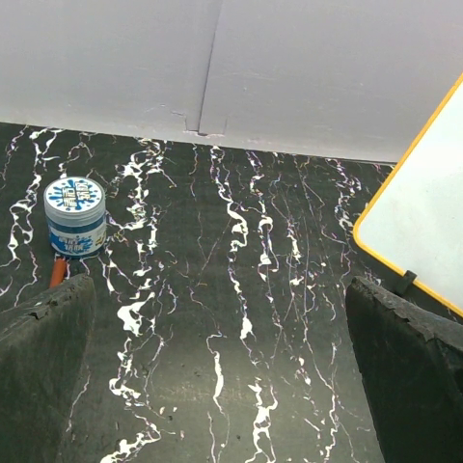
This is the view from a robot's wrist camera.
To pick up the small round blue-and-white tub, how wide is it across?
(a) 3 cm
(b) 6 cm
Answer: b
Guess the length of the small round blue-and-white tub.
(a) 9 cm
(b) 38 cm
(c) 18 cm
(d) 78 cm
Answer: a
